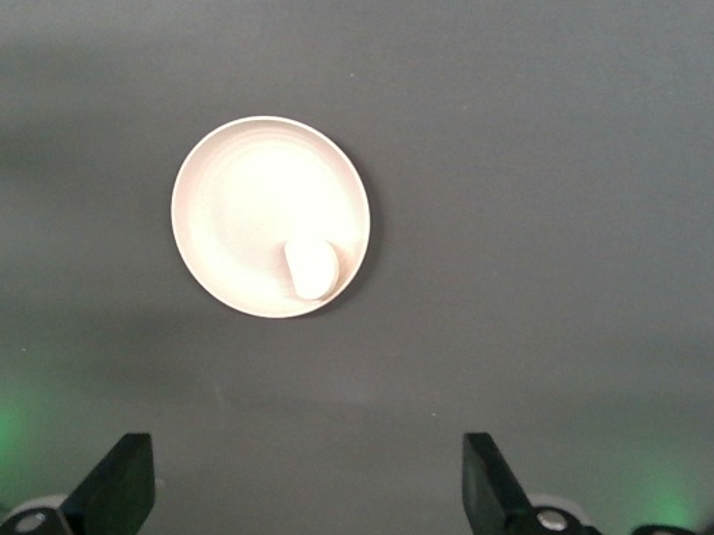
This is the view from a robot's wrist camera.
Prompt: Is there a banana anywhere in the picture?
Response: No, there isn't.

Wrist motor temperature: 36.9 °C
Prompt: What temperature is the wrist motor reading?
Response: The wrist motor is reading 36.9 °C.

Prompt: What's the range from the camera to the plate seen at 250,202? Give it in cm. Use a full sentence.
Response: Relative to the camera, the plate seen at 250,202 sits at a depth of 51.9 centimeters.

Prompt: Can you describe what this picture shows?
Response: A round, pale plate with a small whitish object on it sits on a plain grey surface, with two dark gripper fingers at the bottom edge and faint green glows near the lower corners.

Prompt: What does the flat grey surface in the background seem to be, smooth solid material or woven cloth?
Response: Smooth solid material

